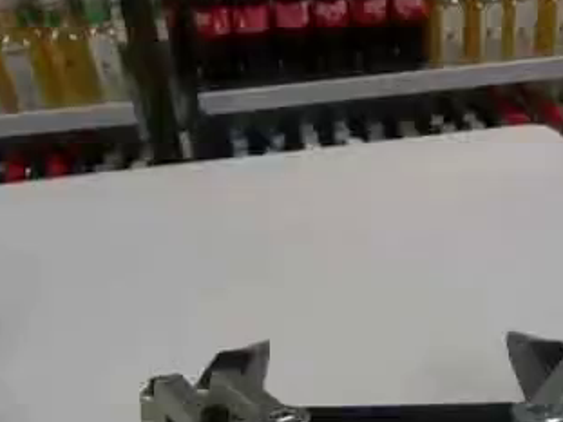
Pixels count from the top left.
depth at the point at (408,40) = 113.0 centimeters
the point at (66,76) depth (from camera) = 115.0 centimeters
the point at (122,143) range from camera = 137.6 centimeters
the point at (364,343) camera range = 36.3 centimeters
depth at the point at (297,113) = 134.9 centimeters
the point at (297,113) distance from the point at (408,40) = 31.7 centimeters
